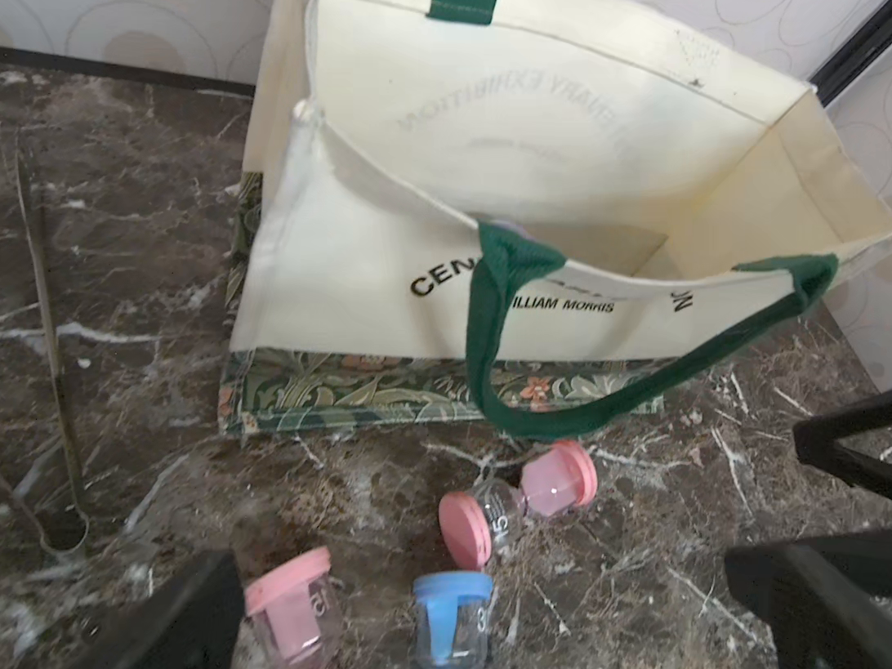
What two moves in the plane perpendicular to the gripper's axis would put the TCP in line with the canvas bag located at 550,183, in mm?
right 35, down 43
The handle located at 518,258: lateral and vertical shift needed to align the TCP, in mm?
right 5, up 6
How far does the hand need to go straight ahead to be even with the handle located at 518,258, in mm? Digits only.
107
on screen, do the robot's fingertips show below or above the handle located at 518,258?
below
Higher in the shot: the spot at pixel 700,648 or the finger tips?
the finger tips
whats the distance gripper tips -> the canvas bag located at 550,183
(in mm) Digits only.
331
